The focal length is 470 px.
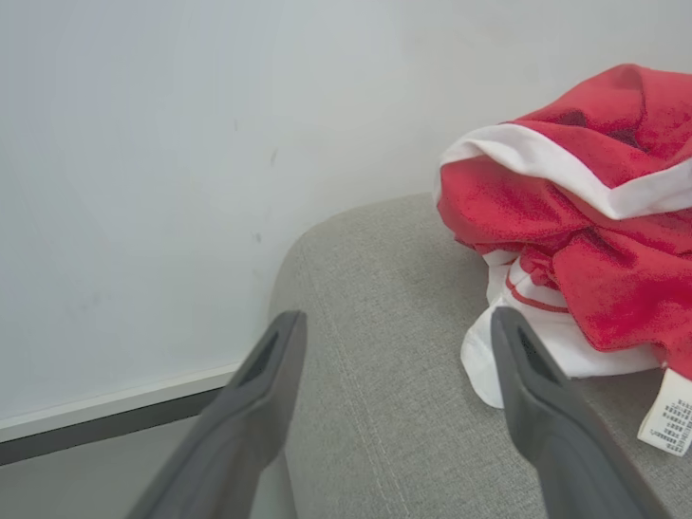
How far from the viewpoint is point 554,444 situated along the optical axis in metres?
0.07

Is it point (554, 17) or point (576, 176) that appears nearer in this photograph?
point (576, 176)

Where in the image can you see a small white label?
[672,413]

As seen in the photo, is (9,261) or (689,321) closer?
(689,321)

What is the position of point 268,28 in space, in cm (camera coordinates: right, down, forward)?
(-6.5, -20.0, 44.2)

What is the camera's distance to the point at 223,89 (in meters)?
0.46

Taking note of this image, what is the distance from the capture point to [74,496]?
20.78 inches

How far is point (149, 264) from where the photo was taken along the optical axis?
51.4 centimetres

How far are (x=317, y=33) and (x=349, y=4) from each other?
0.04 m

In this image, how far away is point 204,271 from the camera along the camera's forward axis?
0.54 meters

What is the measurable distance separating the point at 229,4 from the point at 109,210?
8.44 inches

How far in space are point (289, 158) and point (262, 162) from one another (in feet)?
0.09

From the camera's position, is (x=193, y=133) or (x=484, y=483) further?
(x=193, y=133)

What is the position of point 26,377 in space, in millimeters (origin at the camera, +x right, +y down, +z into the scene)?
(-342, 128, 537)

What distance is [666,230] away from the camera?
166mm

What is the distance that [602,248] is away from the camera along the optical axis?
0.586 ft

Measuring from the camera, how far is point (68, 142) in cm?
44.5

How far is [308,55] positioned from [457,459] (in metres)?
0.40
